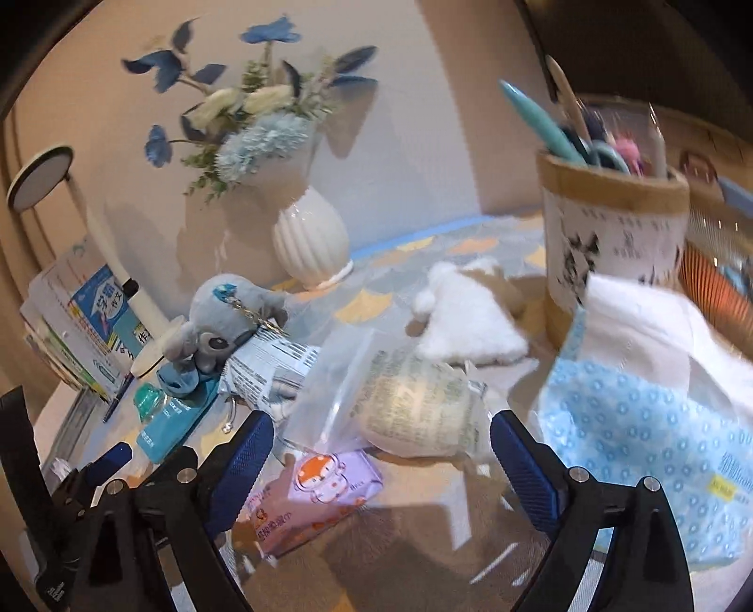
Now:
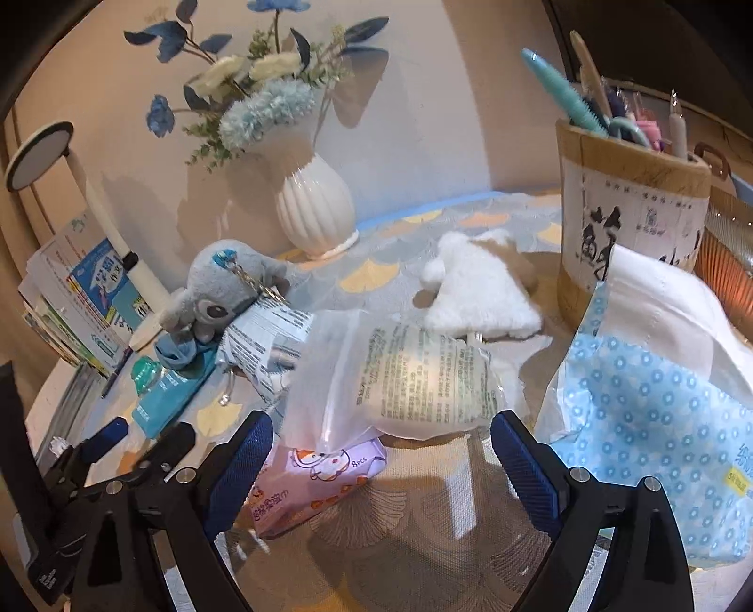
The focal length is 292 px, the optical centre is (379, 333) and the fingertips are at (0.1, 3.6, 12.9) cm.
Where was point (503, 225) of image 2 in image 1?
[492, 251]
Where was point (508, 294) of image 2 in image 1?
[494, 322]
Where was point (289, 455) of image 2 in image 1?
[291, 480]
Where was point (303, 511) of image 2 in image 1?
[306, 532]
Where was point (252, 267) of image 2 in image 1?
[251, 300]
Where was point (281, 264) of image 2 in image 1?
[279, 296]
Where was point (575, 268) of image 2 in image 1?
[558, 292]
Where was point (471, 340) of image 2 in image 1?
[461, 366]
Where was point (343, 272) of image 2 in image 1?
[338, 303]
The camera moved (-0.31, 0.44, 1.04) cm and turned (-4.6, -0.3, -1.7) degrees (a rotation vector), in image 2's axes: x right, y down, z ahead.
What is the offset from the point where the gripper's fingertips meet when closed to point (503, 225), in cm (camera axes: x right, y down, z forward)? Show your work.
Same point in image 1: (492, 251)
Lens distortion: too large to triangulate
Depth by eye ≈ 26.9 cm
Right of the camera ≈ 12.9 cm
Down from the camera ≈ -11.3 cm
From the fingertips = (right, down, depth) − fingertips = (12.9, -11.3, 26.9) − (0.1, 3.6, 12.9) = (12.8, -14.9, 14.0) cm
Between the fingers? no
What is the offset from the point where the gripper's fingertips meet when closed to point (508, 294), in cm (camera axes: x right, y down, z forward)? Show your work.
Same point in image 1: (494, 322)
Lens distortion: too large to triangulate
Depth by eye ≈ 16.3 cm
Right of the camera ≈ 7.7 cm
Down from the camera ≈ -2.4 cm
From the fingertips = (right, down, depth) − fingertips = (7.7, -2.4, 16.3) − (0.1, 3.6, 12.9) = (7.6, -6.0, 3.4) cm
Between the fingers? no
